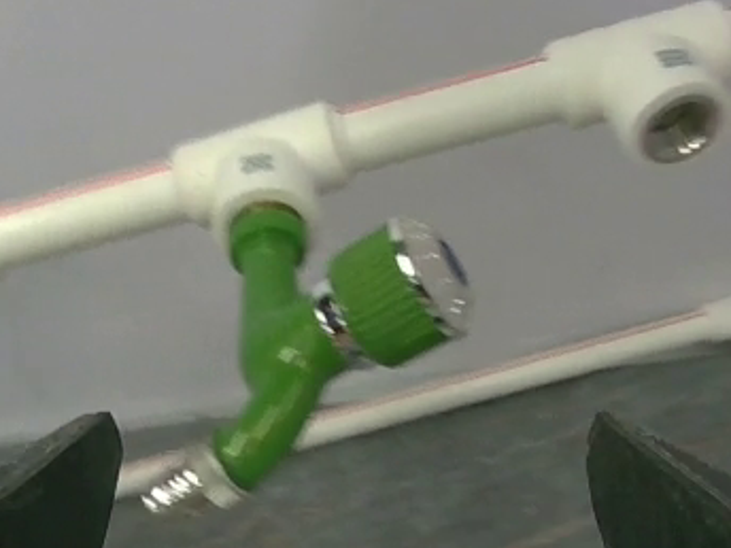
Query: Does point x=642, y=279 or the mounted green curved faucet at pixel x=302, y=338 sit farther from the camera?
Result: point x=642, y=279
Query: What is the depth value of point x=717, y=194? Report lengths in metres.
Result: about 0.626 metres
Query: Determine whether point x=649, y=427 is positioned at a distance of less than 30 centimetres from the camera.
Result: no
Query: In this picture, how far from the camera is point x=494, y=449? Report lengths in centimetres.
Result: about 65.8 centimetres
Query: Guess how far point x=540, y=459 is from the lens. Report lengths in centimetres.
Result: about 64.0 centimetres
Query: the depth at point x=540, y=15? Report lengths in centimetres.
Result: about 54.4 centimetres
